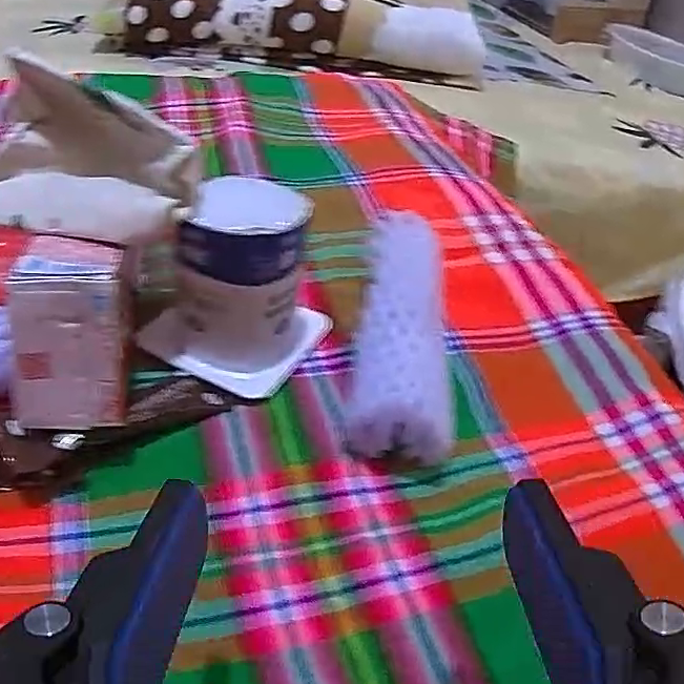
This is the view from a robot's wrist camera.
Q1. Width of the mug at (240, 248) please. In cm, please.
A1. 4.5

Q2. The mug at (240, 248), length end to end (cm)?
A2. 7.1

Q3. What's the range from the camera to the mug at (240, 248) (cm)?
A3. 21.5

